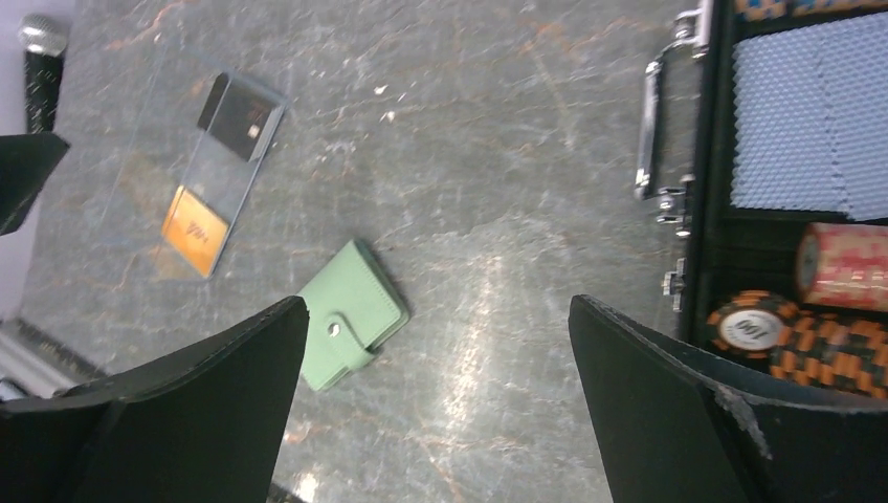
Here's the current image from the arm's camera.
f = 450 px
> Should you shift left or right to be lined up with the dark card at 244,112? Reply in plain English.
To center on the dark card at 244,112, the arm must translate left.
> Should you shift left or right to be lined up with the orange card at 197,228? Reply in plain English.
To center on the orange card at 197,228, the arm must translate left.
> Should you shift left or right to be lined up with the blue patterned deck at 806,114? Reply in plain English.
To center on the blue patterned deck at 806,114, the arm must translate right.
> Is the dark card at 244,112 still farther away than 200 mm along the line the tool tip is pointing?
yep
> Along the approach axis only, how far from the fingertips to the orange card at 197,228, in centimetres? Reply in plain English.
The orange card at 197,228 lies ahead of the gripper tips, along the gripper axis, by 22.7 cm.
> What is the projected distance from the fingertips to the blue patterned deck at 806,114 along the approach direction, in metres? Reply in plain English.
Along the tool axis, the blue patterned deck at 806,114 sits beyond the tool tip by 0.110 m.
